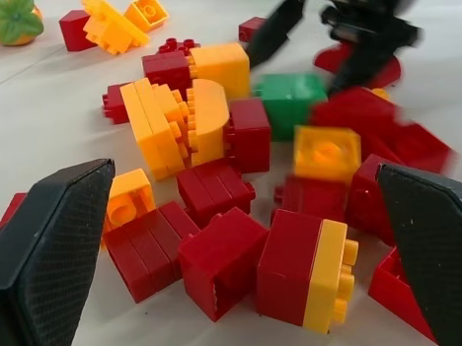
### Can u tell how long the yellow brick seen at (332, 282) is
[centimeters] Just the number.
4.2

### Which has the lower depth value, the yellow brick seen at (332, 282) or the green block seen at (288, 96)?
yellow brick

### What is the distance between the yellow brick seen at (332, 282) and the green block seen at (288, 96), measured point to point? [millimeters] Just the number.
127

